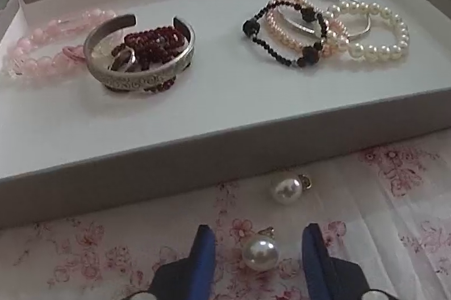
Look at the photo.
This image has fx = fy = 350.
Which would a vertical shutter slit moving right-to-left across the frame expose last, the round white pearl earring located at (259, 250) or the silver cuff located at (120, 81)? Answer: The silver cuff
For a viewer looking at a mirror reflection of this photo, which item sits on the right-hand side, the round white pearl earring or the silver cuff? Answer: The silver cuff
